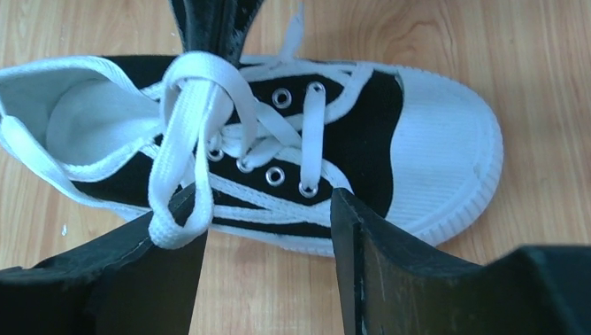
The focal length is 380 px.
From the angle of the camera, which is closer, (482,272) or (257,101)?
(482,272)

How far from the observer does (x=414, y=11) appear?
0.22 metres

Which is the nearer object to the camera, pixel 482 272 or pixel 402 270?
pixel 482 272

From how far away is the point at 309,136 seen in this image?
0.17 metres

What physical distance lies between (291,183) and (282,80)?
47 mm

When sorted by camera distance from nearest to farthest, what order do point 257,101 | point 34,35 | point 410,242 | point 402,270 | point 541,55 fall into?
point 402,270 → point 410,242 → point 257,101 → point 541,55 → point 34,35

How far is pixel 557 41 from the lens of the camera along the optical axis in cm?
20.1

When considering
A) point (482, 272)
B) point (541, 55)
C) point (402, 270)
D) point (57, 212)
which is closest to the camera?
point (482, 272)

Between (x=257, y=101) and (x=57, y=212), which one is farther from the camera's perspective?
(x=57, y=212)

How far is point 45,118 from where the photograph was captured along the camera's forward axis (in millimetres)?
206

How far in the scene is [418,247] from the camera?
86 millimetres

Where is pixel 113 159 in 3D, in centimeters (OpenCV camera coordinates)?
(-7.7, -0.3, 15.8)

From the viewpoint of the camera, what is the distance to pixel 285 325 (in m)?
0.21

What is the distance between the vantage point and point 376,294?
0.07 metres

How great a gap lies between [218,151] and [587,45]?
19.7 centimetres

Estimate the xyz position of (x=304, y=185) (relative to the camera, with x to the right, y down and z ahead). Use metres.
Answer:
(0.004, 0.008, 0.170)

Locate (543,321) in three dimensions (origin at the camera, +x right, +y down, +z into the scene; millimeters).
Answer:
(21, 13, 33)

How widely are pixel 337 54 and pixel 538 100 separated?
0.11m

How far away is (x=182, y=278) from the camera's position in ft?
0.36

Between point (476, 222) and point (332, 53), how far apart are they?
0.401 ft

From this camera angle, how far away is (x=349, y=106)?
0.557 feet

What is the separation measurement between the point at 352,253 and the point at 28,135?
0.15m

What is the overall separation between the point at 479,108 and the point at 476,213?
0.05 metres
